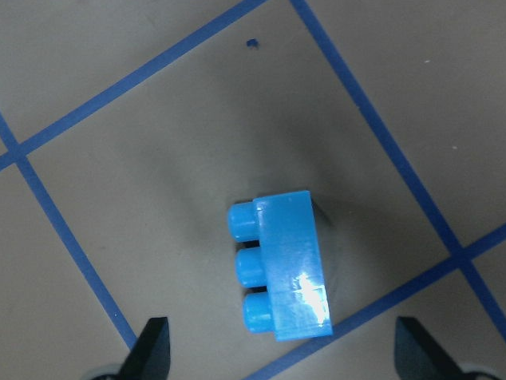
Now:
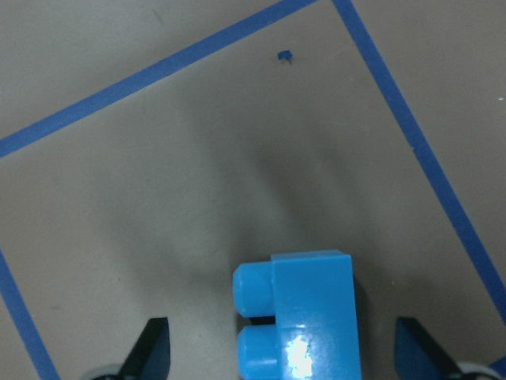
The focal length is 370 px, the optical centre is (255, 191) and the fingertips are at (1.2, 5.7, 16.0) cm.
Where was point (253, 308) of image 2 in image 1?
[243, 234]
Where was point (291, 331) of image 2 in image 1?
[272, 248]
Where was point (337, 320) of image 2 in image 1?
[304, 238]
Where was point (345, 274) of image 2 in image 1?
[307, 205]
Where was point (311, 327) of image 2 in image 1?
[285, 244]
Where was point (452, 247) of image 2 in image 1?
[394, 181]
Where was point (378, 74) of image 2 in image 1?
[327, 50]
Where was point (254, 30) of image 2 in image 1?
[227, 26]
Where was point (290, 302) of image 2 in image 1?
[270, 229]
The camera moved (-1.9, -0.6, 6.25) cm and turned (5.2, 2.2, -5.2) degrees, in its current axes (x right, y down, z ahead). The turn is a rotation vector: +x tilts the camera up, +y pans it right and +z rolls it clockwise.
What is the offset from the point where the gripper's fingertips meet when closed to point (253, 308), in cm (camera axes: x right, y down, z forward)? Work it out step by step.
Match in image 1: (243, 234)
Lens distortion: small
With the camera's turn undone = (243, 234) rotated by (-5.2, -2.2, 5.2) degrees = (223, 267)
Disparity in y = 267 - 308 = -41 px
Pixels from centre = 267 - 191 = 76 px
Depth = (focal length * move down - pixels from centre * move ahead) / disparity = (370 * (-0.6) - 76 * 6.25) / (-41) = (-222 - 475) / (-41) = -697 / (-41) = 17.0 cm
Right of the camera = (x - centre x) * depth / focal length = (253 - 255) * 17.0 / 370 = -0.1 cm
Down from the camera = (y - centre y) * depth / focal length = (308 - 191) * 17.0 / 370 = 5.4 cm
Offset = (right, down, depth) - fingertips = (-0.1, 5.4, 17.0) - (1.2, 5.7, 16.0) = (-1.3, -0.3, 1.0) cm
Between the fingers? maybe
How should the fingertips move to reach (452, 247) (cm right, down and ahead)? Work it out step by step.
Match in image 1: (394, 181)
Lens distortion: small
With the camera's turn undone = (394, 181) rotated by (-5.2, -2.2, 5.2) degrees = (377, 226)
Disparity in x = 377 - 452 = -75 px
Pixels from centre = 377 - 255 = 122 px
Depth = (focal length * move right - pixels from centre * move ahead) / disparity = (370 * (-1.9) - 122 * 6.25) / (-75) = (-703 - 762.5) / (-75) = -1465.5 / (-75) = 19.5 cm
Right of the camera = (x - centre x) * depth / focal length = (452 - 255) * 19.5 / 370 = 10.4 cm
Down from the camera = (y - centre y) * depth / focal length = (247 - 191) * 19.5 / 370 = 3.0 cm
Offset = (right, down, depth) - fingertips = (10.4, 3.0, 19.5) - (1.2, 5.7, 16.0) = (9.2, -2.7, 3.5) cm
Between the fingers? no
